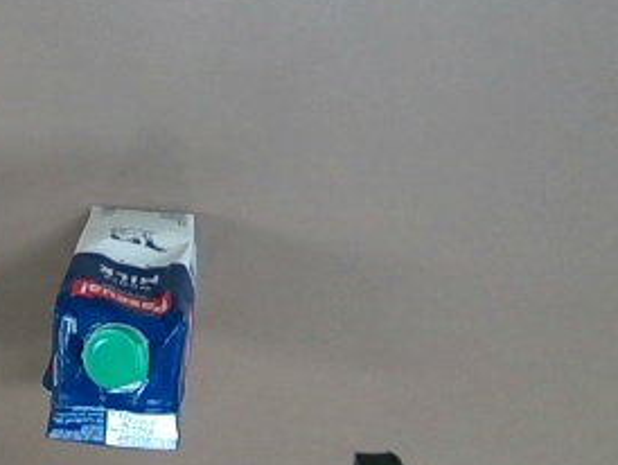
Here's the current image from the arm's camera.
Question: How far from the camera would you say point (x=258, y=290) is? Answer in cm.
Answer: 65.2 cm.

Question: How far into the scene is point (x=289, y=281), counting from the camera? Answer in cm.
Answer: 65.3 cm.

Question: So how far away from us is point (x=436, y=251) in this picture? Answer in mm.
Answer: 663 mm.

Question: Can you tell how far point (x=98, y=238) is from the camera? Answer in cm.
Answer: 54.1 cm.

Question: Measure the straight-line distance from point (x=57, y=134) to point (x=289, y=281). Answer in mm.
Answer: 200 mm.

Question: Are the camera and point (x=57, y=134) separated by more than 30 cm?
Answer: Yes.

